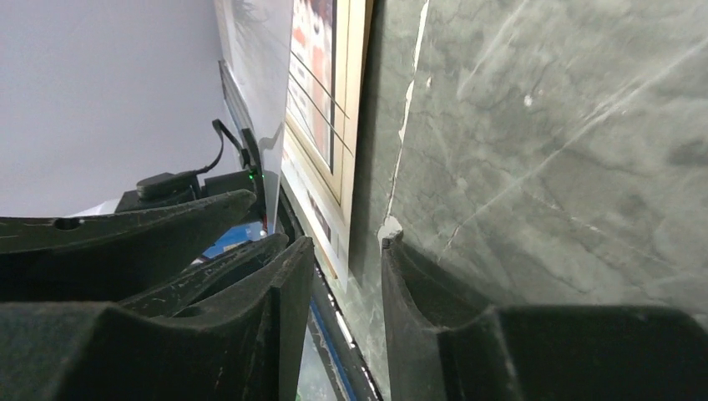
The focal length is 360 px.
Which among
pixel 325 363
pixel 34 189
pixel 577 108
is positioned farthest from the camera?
pixel 34 189

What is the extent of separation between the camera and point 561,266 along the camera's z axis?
80 mm

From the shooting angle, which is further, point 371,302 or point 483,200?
point 371,302

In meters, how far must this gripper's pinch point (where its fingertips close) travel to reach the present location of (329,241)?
0.080

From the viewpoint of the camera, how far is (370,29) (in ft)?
0.433

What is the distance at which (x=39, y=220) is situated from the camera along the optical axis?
143mm

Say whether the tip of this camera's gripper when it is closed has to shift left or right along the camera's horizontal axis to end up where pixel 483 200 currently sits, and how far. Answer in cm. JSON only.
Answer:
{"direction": "right", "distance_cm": 3.9}

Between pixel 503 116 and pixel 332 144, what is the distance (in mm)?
106

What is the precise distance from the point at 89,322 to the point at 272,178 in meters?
0.350

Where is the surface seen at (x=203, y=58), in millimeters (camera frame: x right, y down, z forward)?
(-257, -229, 589)

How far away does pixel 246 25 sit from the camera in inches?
12.14

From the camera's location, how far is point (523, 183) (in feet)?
0.275

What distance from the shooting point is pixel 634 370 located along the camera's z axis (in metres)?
0.030

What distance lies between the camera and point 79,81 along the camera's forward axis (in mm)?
531

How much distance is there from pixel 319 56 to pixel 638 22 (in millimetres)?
135

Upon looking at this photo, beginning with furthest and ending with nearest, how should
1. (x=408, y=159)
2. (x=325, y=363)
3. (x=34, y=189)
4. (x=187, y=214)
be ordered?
1. (x=34, y=189)
2. (x=325, y=363)
3. (x=187, y=214)
4. (x=408, y=159)

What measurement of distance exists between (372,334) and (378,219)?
84 millimetres

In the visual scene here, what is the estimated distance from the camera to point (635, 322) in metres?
0.032

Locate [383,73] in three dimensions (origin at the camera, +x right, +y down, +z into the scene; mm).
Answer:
(8, -45, 130)

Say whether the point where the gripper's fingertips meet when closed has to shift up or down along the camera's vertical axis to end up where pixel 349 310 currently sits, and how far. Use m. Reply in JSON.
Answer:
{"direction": "down", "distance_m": 0.057}

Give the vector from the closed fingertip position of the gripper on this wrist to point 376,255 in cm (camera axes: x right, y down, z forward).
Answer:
(1.3, 0.9, 2.9)

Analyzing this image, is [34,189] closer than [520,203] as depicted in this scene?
No

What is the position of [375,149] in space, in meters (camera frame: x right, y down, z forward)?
(0.006, -0.020, 0.151)

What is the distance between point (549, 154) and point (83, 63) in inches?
25.73

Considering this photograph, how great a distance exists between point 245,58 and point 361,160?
24.1 centimetres

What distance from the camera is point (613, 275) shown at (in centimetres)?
6.9

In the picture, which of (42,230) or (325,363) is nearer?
(42,230)
